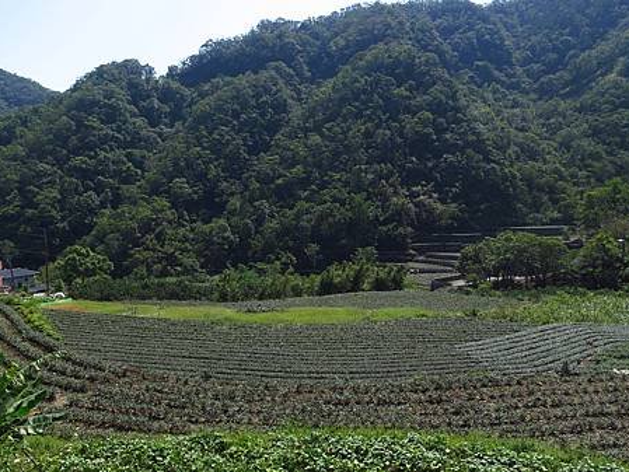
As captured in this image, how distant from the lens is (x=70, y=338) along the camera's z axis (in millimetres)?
30983

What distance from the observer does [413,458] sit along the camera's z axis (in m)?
11.7

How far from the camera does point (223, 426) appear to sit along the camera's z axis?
1750 cm

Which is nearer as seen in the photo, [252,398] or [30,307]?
[252,398]

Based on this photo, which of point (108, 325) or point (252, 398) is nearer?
point (252, 398)

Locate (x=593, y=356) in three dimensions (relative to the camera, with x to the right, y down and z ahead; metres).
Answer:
(10.81, 4.68, 26.47)

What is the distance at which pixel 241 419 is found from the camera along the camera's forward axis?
60.1 ft

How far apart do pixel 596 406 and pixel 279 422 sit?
883 cm

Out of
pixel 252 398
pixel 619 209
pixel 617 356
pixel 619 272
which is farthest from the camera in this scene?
pixel 619 209

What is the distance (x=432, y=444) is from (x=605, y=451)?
512cm

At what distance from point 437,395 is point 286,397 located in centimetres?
469

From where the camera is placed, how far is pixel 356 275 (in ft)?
220

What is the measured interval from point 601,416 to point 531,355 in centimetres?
939

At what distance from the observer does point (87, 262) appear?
7078 cm

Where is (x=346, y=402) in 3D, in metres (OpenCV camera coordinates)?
(0.97, 4.99, 20.58)

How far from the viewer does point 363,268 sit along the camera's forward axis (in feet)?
222

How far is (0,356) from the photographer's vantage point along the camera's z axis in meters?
7.17

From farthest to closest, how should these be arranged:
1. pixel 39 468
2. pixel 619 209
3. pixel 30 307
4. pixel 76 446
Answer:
pixel 619 209, pixel 30 307, pixel 76 446, pixel 39 468

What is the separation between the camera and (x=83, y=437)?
15950 millimetres

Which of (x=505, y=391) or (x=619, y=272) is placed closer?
(x=505, y=391)

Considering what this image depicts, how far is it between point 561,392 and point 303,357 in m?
10.9

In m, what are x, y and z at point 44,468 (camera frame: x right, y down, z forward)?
(-3.80, 3.27, 9.76)

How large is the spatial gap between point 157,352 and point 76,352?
3.29 metres
